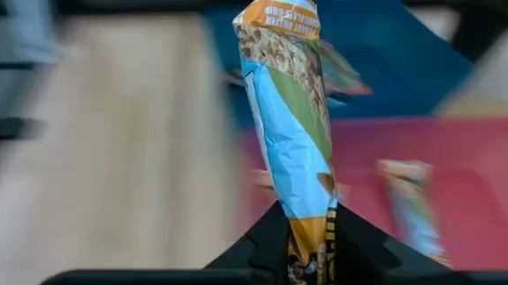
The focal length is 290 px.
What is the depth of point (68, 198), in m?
0.265
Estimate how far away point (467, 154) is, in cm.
29.2
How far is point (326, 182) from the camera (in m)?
0.085
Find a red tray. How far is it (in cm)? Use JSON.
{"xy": [493, 155], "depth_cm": 28.0}
